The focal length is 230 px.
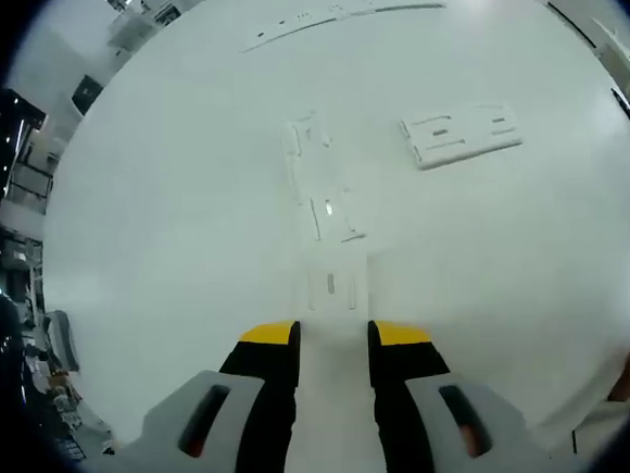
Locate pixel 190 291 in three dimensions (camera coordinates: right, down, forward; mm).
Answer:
(-106, 48, 171)

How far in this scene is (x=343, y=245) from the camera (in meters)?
0.14

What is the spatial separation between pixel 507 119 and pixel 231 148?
24.4 cm

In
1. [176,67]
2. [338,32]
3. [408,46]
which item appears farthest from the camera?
[176,67]

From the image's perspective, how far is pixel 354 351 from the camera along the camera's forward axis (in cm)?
13.0

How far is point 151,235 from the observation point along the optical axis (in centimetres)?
19.8

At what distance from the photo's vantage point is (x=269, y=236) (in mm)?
159

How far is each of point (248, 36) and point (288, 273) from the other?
32.8cm

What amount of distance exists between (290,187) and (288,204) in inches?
0.51

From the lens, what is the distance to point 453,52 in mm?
143

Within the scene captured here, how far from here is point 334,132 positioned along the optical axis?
159 mm

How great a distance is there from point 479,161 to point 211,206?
213 mm

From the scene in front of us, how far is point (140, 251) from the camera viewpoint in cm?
20.0

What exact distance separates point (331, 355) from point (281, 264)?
0.07m

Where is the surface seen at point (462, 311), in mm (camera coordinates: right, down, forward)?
(91, 48, 117)

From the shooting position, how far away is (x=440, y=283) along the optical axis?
0.12 m

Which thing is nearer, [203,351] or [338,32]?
[203,351]

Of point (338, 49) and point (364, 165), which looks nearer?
point (364, 165)

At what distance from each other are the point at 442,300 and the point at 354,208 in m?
0.08

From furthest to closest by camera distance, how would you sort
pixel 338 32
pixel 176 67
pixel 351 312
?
pixel 176 67 → pixel 338 32 → pixel 351 312

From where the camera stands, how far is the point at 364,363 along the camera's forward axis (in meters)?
0.13

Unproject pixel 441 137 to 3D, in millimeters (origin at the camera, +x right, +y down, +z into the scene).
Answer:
(91, -71, 137)

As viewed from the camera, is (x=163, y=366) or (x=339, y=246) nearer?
(x=339, y=246)
